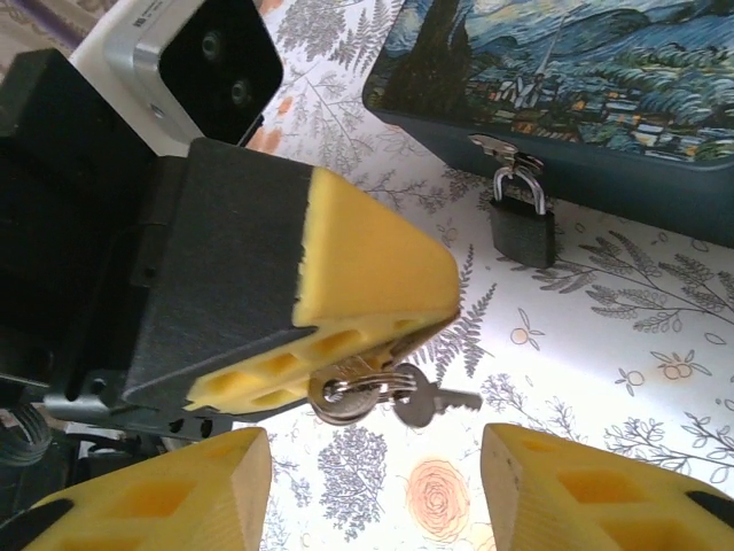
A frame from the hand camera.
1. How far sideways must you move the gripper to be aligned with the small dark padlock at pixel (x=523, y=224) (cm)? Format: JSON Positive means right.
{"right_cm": 6.8}
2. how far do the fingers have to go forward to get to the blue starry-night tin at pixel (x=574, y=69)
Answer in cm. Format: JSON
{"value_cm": 9.3}
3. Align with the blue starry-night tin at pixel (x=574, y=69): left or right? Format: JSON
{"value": "right"}
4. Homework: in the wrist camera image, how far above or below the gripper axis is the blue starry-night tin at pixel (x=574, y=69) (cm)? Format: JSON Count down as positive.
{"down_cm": -7.1}
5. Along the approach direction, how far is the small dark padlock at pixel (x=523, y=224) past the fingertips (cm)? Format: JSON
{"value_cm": 12.0}
